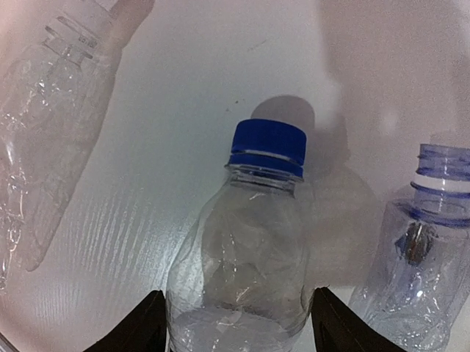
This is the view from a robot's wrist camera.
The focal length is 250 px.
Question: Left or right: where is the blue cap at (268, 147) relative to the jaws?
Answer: right

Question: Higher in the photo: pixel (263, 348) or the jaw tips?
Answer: the jaw tips

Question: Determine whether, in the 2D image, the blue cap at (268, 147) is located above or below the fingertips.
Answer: above

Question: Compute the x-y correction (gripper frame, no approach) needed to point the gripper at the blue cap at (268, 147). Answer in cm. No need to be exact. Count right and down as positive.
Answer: [1, -6]

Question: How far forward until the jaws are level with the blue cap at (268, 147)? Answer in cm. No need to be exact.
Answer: 3

